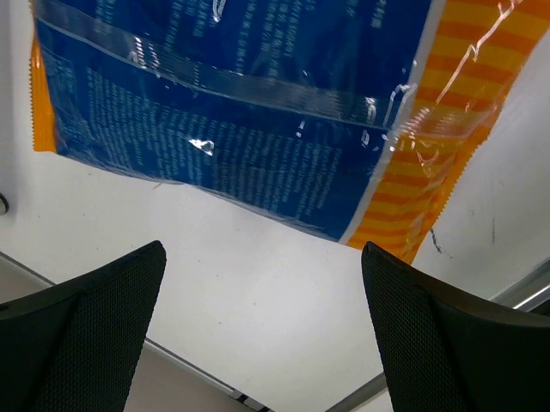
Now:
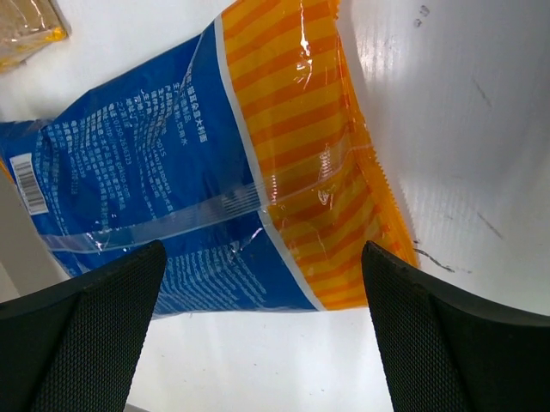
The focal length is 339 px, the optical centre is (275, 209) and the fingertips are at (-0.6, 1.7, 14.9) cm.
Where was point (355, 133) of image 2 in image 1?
[494, 111]
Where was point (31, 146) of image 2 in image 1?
out of view
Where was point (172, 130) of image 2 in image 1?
out of view
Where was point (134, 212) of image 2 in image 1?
[212, 49]
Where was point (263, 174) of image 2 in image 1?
[417, 101]
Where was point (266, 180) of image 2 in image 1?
[416, 108]
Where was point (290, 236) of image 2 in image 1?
[394, 171]
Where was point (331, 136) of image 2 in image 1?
[483, 100]
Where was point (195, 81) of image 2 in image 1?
out of view
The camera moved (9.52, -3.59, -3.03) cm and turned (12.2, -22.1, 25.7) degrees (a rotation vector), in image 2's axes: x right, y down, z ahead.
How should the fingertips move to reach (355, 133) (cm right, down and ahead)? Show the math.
In image 1: (494, 111)
Lens distortion: small
Corrected for the turn = (494, 111) rotated by (-12.2, 22.1, -25.7) degrees = (635, 21)
Parallax in x = 635 - 355 = 280 px
Pixels from centre = 635 - 275 = 360 px
Depth = (focal length * move right - pixels from centre * move ahead) / parallax = (339 * 9.52 - 360 * (-3.03)) / 280 = (3227.28 - (-1090.8)) / 280 = 4318.08 / 280 = 15.4 cm
Right of the camera = (x - centre x) * depth / focal length = (355 - 275) * 15.4 / 339 = 3.6 cm
Down from the camera = (y - centre y) * depth / focal length = (133 - 209) * 15.4 / 339 = -3.5 cm
Offset = (right, down, depth) - fingertips = (3.6, -3.5, 15.4) - (-0.6, 1.7, 14.9) = (4.2, -5.2, 0.5) cm
Between the fingers? no
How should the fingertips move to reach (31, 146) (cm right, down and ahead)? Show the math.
In image 1: out of view, so can't triangulate
Depth ≈ 20.7 cm
Right of the camera ≈ -15.1 cm
Down from the camera ≈ -3.9 cm
Offset = (right, down, depth) - fingertips = (-15.1, -3.9, 20.7) - (-0.6, 1.7, 14.9) = (-14.5, -5.6, 5.8) cm
Between the fingers? no
